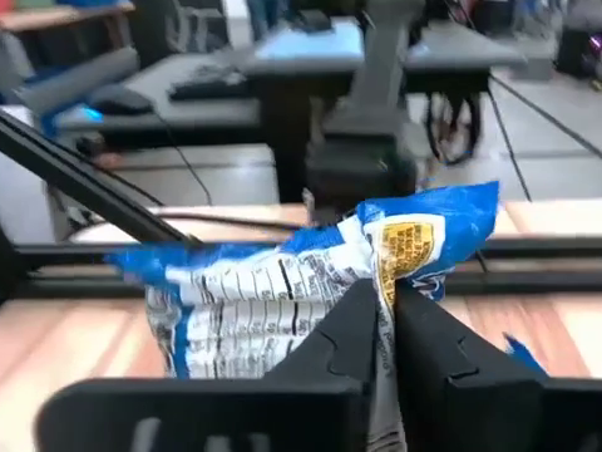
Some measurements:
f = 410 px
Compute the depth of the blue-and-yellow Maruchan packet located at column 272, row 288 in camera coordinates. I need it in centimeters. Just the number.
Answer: 11.7
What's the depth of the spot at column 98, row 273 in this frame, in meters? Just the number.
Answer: 0.483
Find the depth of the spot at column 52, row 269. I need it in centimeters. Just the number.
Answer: 49.1
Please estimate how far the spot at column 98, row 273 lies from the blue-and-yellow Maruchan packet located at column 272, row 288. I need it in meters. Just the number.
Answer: 0.430
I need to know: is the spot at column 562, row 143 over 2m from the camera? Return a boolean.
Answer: true
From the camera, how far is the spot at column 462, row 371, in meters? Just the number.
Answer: 0.059
